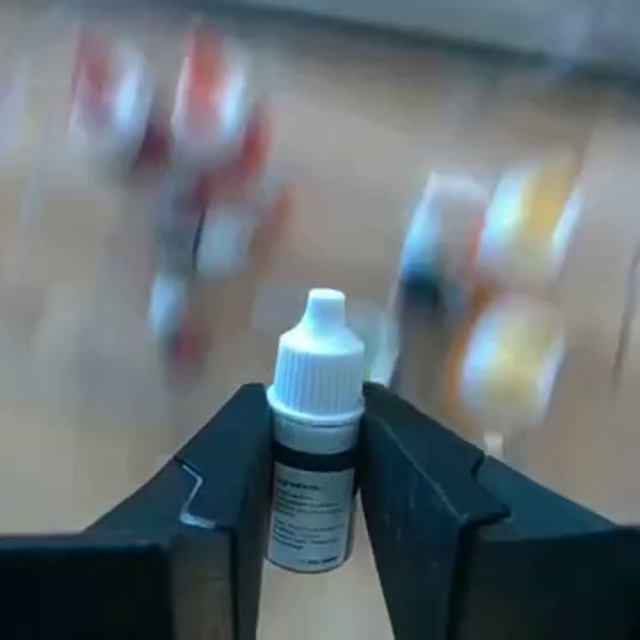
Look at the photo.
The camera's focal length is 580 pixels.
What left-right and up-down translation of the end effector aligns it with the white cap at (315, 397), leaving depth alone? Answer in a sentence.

I'd say 0.1 in left and 0.5 in up.

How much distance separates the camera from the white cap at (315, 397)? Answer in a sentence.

The white cap at (315, 397) sits about 3.6 in away.

